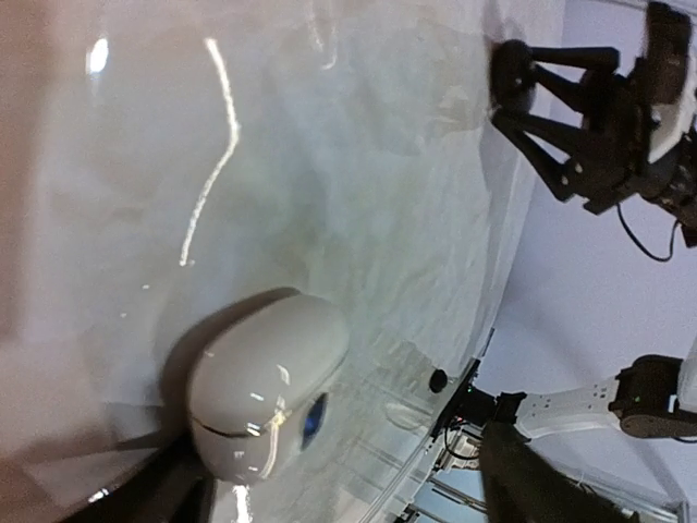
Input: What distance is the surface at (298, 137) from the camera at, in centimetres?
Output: 9.0 cm
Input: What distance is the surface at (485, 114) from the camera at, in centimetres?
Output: 21.1 cm
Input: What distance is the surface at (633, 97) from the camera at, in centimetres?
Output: 17.3 cm
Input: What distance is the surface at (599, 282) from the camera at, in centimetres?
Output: 61.1 cm
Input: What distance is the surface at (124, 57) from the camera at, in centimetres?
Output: 4.8 cm
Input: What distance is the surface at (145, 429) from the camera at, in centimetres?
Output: 7.7 cm
